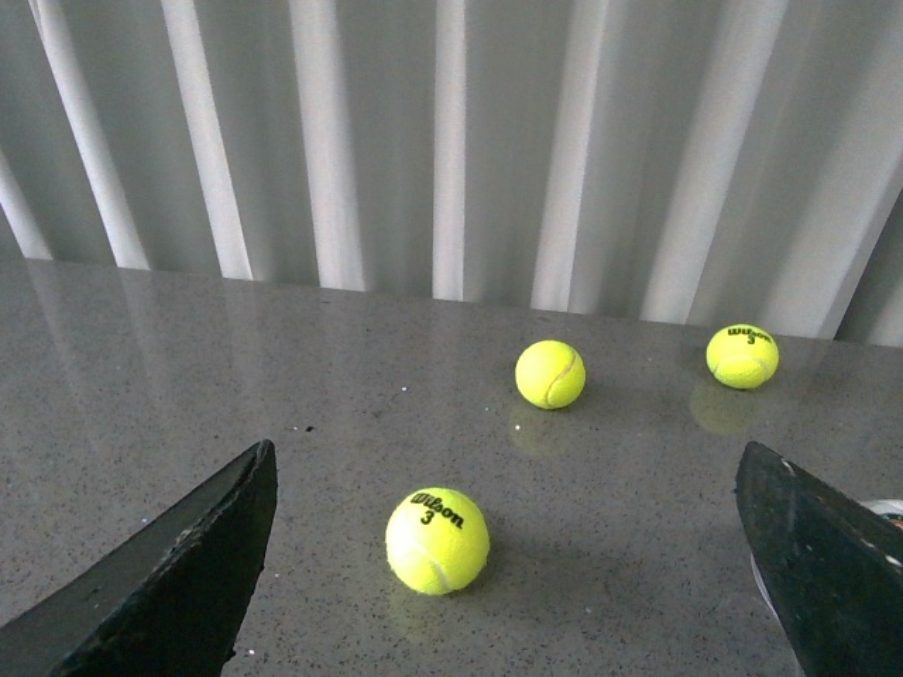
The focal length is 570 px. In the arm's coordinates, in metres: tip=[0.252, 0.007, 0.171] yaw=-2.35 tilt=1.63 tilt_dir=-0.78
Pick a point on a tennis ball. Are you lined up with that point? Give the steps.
Tennis ball: pixel (438, 536)
Going straight down, the gripper lands: below the image
Gap right in the image ≈ -0.012 m
Gap up in the image ≈ 0.177 m
Image right, in the arm's axes = (cos(yaw), sin(yaw)) = (cos(-2.35), sin(-2.35)) = (-0.703, -0.711)
Image up, in the arm's axes = (-sin(yaw), cos(yaw)) = (0.711, -0.703)
Move = gap right × image right + gap up × image up = -0.012 × (-0.703, -0.711) + 0.177 × (0.711, -0.703) = (0.134, -0.116) m
Target = tip + move = (0.252, 0.007) + (0.134, -0.116) = (0.386, -0.109) m
Distance to move = √(0.134² + (-0.116)²) = 0.177 m
Lined up (within 0.02 m)? 0.177 ≥ 0.02, so no
